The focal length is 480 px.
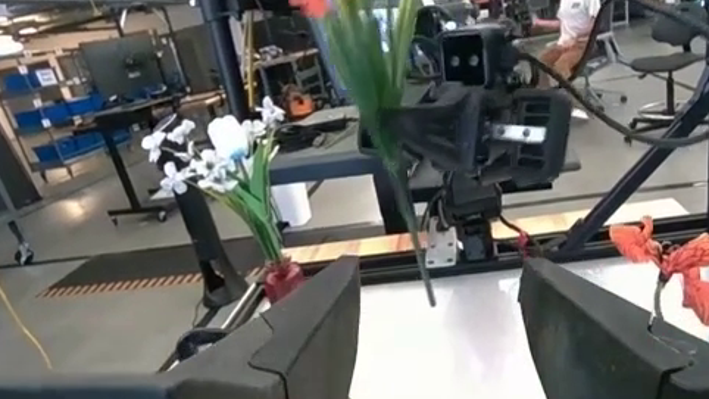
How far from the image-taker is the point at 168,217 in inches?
162.69

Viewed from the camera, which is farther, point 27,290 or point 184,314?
point 27,290

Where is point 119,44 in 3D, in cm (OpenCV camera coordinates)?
(-180.1, -119.4, 382.2)

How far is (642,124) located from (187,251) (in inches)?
134.65

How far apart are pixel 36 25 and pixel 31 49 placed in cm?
24.1

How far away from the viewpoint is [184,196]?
246.9 centimetres

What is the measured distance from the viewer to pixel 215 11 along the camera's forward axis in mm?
1069

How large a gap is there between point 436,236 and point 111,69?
147.41 inches

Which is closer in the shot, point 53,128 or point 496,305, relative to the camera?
point 496,305

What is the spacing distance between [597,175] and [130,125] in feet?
11.703

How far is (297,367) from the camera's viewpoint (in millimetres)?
63

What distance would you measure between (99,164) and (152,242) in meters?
2.892

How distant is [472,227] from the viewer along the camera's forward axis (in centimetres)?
72.3

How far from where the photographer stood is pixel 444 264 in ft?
2.441

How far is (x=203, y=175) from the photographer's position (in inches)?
20.53

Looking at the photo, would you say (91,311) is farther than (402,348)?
Yes

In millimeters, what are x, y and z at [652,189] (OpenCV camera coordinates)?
(1754, -59, 2641)

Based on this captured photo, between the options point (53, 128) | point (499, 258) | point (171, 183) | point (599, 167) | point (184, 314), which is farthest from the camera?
point (53, 128)

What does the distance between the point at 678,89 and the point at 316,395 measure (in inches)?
188.83

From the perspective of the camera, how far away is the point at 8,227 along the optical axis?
13.853ft

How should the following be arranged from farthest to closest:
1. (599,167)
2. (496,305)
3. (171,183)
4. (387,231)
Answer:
(599,167) > (387,231) > (496,305) > (171,183)

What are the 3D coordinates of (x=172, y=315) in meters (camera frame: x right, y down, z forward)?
(-0.948, 0.612, 2.606)

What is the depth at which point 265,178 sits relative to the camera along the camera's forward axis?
1.890ft
